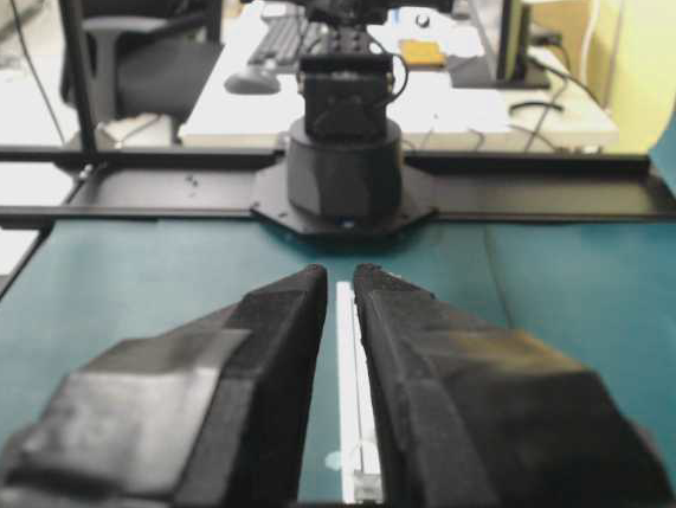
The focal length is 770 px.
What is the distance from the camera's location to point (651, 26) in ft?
6.975

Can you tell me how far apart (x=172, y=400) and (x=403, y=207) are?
721 millimetres

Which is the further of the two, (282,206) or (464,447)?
(282,206)

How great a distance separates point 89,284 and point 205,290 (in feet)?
0.347

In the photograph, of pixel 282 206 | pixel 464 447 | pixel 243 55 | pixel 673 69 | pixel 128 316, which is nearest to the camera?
pixel 464 447

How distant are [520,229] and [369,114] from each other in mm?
213

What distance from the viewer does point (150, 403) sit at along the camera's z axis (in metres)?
0.076

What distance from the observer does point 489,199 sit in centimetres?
85.5

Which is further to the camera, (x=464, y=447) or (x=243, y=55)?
(x=243, y=55)

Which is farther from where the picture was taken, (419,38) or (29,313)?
(419,38)

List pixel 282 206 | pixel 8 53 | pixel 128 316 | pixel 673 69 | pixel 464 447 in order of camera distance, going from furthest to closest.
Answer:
pixel 8 53 > pixel 673 69 > pixel 282 206 > pixel 128 316 > pixel 464 447

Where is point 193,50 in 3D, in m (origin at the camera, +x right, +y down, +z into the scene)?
(-0.378, -0.533, 2.020)

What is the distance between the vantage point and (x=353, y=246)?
757 mm

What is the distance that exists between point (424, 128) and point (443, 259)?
380 millimetres

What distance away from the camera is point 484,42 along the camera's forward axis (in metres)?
1.332

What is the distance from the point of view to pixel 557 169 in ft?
3.009

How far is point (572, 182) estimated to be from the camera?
895 millimetres

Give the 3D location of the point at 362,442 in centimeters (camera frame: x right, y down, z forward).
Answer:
(1.6, 12.3, 50.2)

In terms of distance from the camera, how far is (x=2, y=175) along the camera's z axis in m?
0.910

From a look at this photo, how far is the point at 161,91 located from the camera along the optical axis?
1.818m

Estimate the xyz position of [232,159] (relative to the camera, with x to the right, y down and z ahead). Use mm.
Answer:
(-125, -112, 913)

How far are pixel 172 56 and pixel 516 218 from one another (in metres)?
1.390
